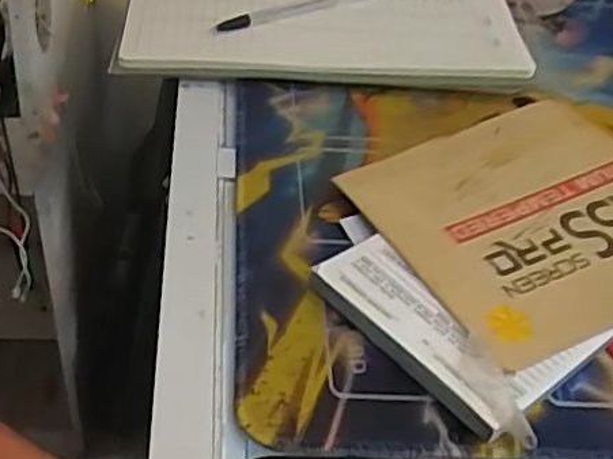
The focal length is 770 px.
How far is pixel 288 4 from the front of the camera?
1.792 feet

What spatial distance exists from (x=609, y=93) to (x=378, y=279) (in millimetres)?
252

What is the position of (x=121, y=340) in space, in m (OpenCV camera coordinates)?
(-0.297, 0.178, 1.218)

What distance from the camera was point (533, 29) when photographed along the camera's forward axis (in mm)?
581

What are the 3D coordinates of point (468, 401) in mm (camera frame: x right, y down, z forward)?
(64, 69, 321)

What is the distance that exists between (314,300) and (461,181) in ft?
0.384

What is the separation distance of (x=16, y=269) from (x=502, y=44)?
2.470ft

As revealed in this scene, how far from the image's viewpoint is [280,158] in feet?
1.454

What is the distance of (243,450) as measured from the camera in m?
0.310

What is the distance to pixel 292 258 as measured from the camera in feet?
1.264

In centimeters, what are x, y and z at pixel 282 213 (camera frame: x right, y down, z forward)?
(-1.3, -0.8, 41.2)

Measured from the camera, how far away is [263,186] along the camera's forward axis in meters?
0.425

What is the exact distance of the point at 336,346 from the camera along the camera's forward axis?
1.149 feet

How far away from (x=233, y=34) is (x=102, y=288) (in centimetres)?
76.3

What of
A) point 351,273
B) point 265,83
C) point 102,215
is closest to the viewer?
point 351,273

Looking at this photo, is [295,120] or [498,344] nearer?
[498,344]

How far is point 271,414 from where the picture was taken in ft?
1.049

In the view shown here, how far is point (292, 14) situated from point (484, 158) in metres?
0.179

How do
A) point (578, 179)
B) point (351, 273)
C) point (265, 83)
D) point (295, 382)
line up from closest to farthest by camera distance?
point (295, 382) → point (351, 273) → point (578, 179) → point (265, 83)

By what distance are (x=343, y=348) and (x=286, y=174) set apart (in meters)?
0.121

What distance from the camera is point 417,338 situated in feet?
1.130

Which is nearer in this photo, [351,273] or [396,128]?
[351,273]

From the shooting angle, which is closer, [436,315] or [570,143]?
[436,315]
